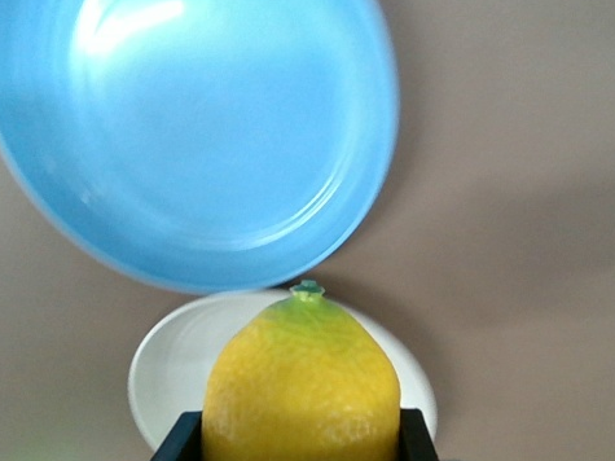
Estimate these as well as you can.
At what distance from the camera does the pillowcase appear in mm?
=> Not visible.
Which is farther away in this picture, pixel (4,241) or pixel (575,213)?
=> Pixel (4,241).
